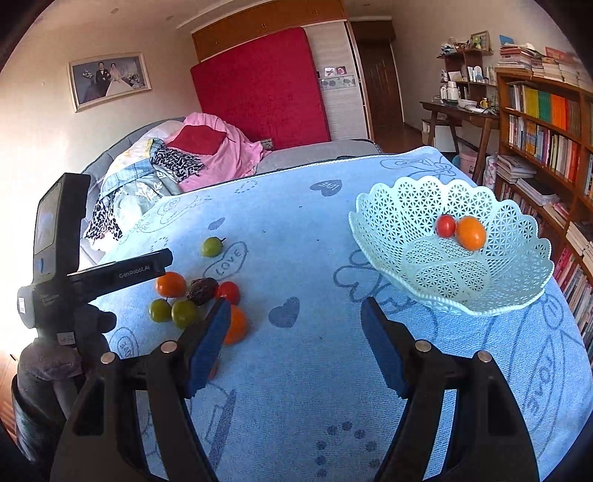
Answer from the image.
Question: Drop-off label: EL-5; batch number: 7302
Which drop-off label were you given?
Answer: EL-5

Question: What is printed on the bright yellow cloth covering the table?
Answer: The cloth is blue, with hearts and lettering.

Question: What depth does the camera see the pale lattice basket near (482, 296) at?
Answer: Somewhere near 0.5 feet.

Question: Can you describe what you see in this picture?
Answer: Small red, orange, green and dark fruits lie on a blue patterned cloth near a pale lattice basket holding two more, with black gripper jaws in front and a sofa and bookshelves behind.

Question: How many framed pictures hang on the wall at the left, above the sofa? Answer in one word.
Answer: One

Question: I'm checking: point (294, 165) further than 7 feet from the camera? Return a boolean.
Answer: false

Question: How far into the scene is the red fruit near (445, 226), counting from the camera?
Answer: The depth is 0.7 feet.

